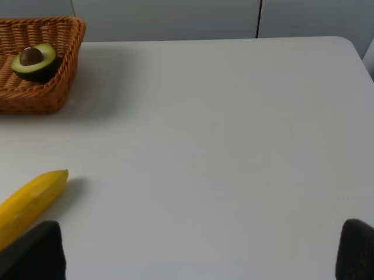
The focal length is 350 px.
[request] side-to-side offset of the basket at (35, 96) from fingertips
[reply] About 0.202 m left, I think.
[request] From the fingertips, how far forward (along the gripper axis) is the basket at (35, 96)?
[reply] About 0.359 m, forward only.
